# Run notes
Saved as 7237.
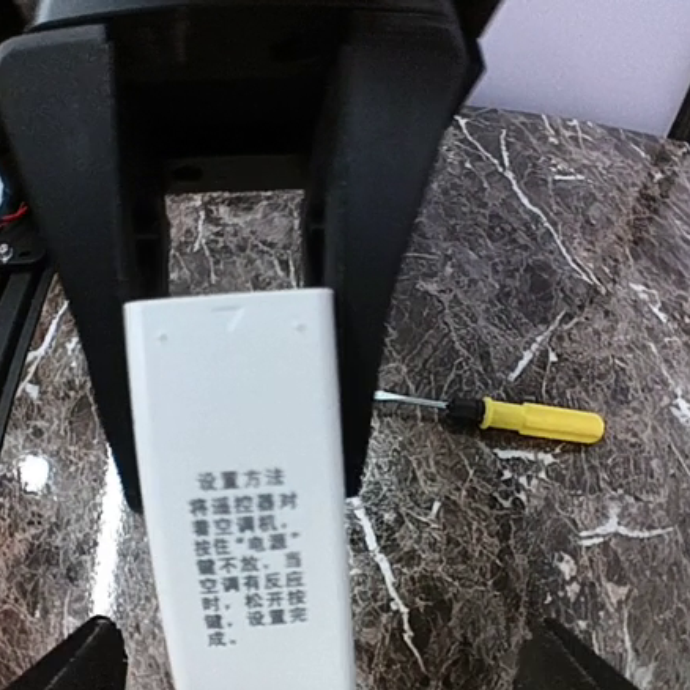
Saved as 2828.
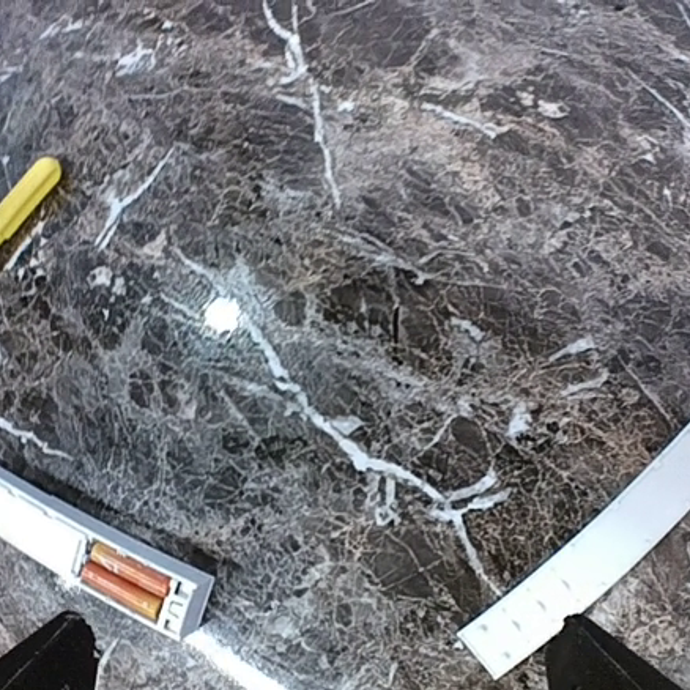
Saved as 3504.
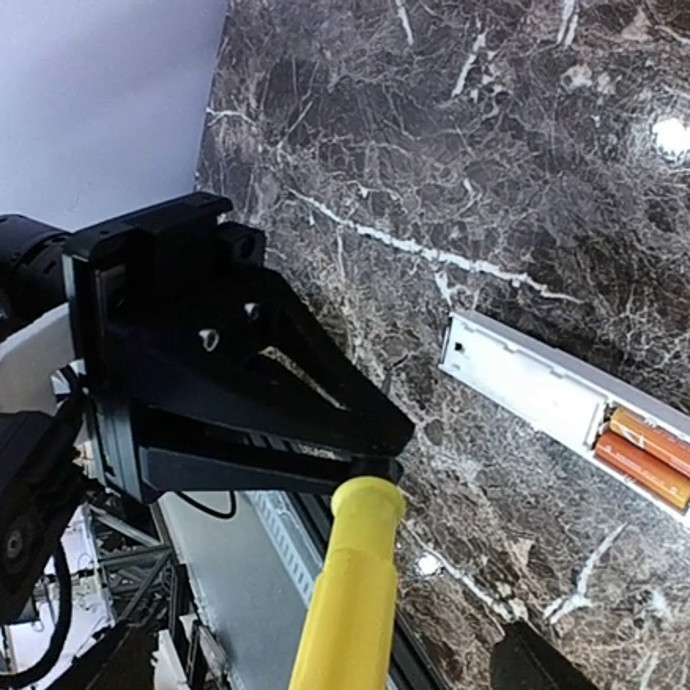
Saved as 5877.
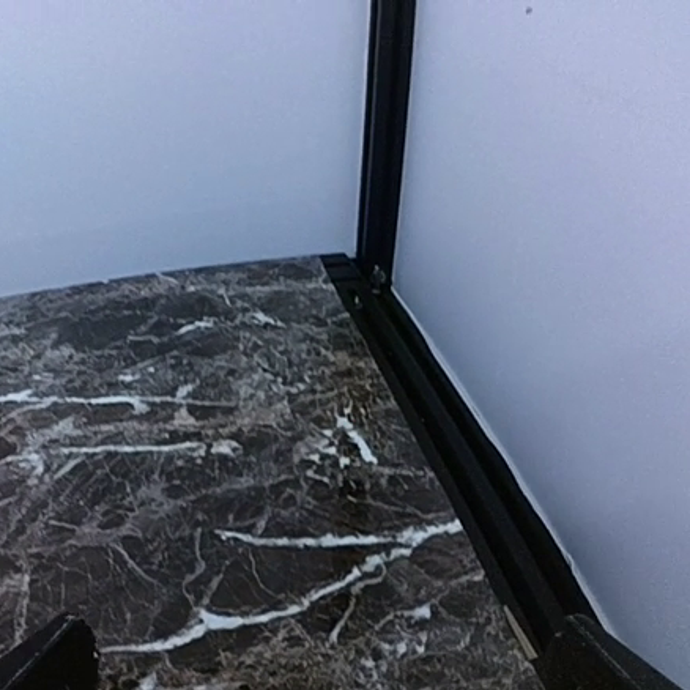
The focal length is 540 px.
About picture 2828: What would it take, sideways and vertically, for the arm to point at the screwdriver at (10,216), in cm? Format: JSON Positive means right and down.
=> {"right_cm": -19.1, "down_cm": -5.5}
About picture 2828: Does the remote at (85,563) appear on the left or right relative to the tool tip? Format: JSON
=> {"answer": "left"}
